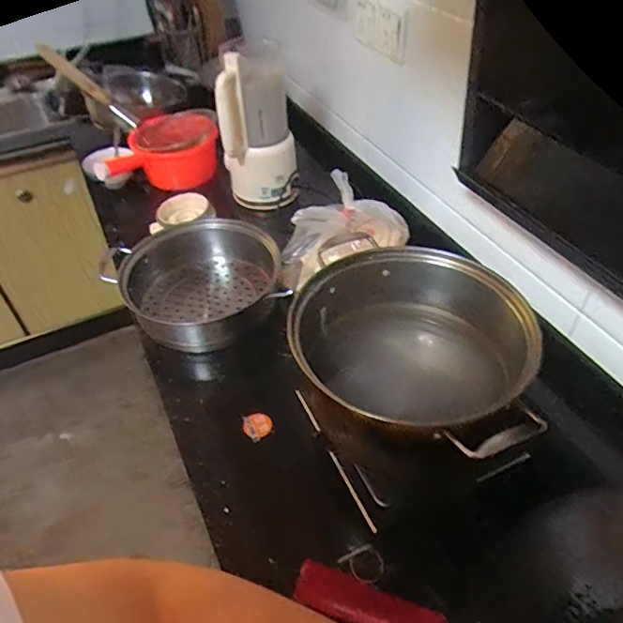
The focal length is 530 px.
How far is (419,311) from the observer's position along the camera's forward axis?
0.72 metres

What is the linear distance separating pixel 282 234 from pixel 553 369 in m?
0.64

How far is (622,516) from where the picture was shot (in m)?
0.51

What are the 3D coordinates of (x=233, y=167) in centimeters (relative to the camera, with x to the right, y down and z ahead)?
(-16.7, -30.7, 112.4)

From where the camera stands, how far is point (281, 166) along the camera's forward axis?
1.09 meters

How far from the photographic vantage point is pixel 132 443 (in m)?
1.62

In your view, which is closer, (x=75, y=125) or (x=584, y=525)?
(x=584, y=525)

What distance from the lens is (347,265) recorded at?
66.3 centimetres

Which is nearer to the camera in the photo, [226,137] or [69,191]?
[226,137]

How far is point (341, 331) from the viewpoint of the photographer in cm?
72.3

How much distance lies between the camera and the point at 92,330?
1903mm

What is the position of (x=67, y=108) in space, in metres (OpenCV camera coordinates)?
(-0.686, -0.570, 1.481)

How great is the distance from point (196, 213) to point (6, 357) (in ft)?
3.85

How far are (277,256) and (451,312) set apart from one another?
0.33 m

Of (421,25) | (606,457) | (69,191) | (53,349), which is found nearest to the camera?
(606,457)

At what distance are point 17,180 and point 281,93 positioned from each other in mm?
857

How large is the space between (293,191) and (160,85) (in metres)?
0.56

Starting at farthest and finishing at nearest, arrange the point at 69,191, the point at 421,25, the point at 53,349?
the point at 53,349 → the point at 69,191 → the point at 421,25

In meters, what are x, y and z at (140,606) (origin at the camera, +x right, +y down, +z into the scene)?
(-0.093, 0.161, 0.288)

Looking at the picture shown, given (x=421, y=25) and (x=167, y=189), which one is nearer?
(x=421, y=25)

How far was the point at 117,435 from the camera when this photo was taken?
64.00 inches

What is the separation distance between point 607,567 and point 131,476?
4.580 feet

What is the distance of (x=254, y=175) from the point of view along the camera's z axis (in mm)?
1092
